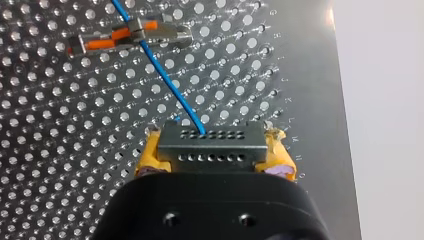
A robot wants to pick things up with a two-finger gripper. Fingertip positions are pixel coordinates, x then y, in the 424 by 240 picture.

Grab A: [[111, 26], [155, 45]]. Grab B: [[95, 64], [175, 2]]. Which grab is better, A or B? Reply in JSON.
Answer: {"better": "B", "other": "too_narrow"}

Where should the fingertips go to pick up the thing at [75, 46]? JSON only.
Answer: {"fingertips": [[124, 4], [145, 68]]}

